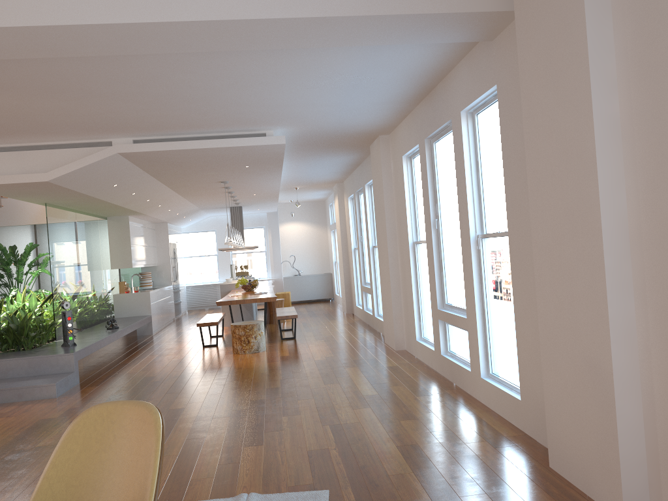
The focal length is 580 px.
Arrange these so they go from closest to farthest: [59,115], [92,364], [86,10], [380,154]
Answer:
[86,10] < [59,115] < [380,154] < [92,364]

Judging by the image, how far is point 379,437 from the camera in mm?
3970

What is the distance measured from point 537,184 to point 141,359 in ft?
21.3

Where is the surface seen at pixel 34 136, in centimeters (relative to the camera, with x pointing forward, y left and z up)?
(593, 307, 117)

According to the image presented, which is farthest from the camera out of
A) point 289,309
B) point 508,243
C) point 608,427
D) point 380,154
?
point 289,309

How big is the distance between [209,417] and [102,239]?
670cm

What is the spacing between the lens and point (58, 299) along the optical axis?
26.6ft

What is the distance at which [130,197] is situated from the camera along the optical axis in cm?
874

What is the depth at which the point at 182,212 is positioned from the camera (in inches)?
500

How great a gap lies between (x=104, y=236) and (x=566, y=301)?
941 centimetres

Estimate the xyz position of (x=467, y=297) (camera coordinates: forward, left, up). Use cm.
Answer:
(479, -110, -39)

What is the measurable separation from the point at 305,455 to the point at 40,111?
12.2ft

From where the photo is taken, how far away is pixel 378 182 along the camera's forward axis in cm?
753

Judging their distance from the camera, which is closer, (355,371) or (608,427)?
(608,427)

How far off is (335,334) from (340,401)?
4.10 metres

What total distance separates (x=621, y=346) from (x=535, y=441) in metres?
1.35

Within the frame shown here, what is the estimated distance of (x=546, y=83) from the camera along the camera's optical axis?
295 cm

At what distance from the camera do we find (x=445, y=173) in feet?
17.6

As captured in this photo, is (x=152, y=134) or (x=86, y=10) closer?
(x=86, y=10)

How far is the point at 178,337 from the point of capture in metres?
10.2

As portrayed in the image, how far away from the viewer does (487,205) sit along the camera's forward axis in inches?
177

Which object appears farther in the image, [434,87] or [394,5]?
[434,87]

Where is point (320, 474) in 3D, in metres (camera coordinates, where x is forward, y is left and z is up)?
(3.39, 0.08, -1.31)
